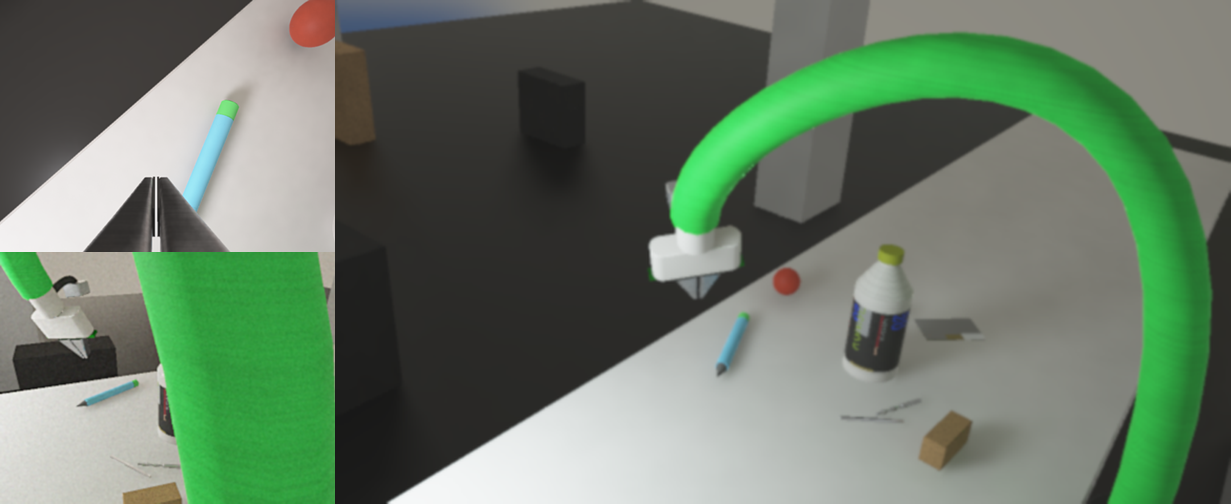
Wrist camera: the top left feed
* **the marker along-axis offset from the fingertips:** 71 millimeters
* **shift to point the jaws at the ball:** right 129 millimeters and up 75 millimeters
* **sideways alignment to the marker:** right 43 millimeters
